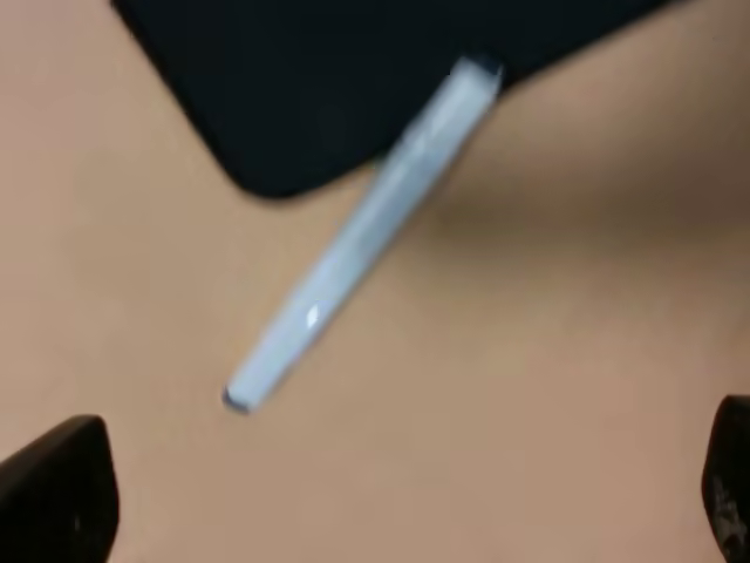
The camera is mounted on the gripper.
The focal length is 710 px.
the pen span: 16.1cm
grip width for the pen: 1.7cm
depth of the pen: 25.4cm
